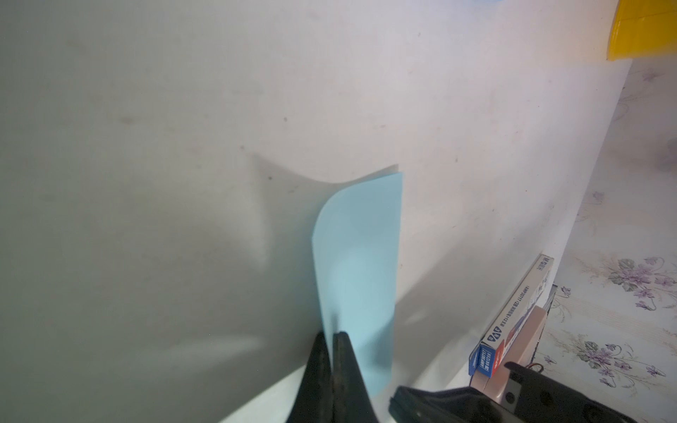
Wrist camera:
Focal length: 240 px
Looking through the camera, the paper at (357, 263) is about ninety-six millimetres away.
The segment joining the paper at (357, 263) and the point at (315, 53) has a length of sixty-nine millimetres.
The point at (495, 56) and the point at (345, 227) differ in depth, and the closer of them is the point at (345, 227).
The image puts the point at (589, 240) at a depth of five hundred sixty-two millimetres.
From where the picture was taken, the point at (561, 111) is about two hundred fifteen millimetres away.
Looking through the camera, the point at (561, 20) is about one hundred fifty-six millimetres away.
